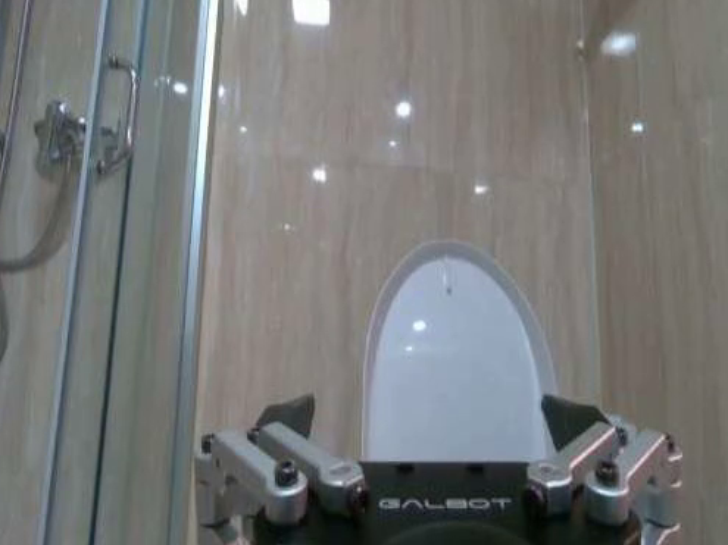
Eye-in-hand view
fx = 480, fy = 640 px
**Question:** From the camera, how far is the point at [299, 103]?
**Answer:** 1.31 meters

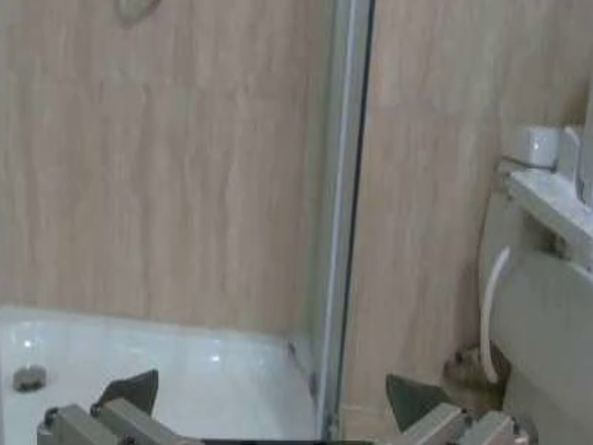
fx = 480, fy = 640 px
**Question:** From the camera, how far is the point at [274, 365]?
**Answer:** 1.12 meters

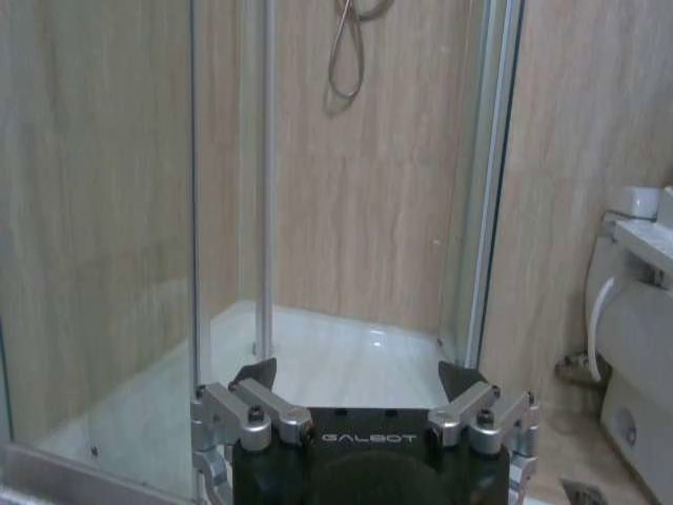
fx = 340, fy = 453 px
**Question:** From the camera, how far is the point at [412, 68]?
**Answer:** 1.13 meters

